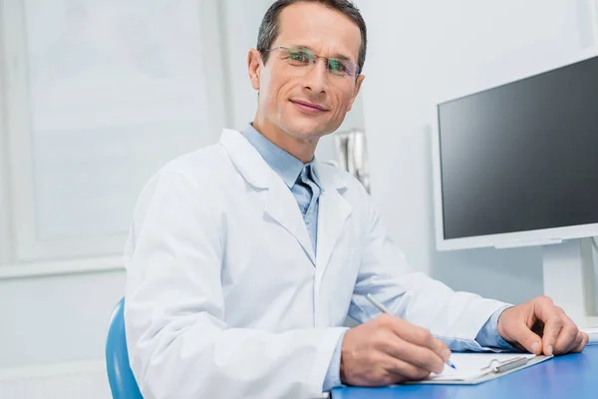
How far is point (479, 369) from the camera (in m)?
0.919
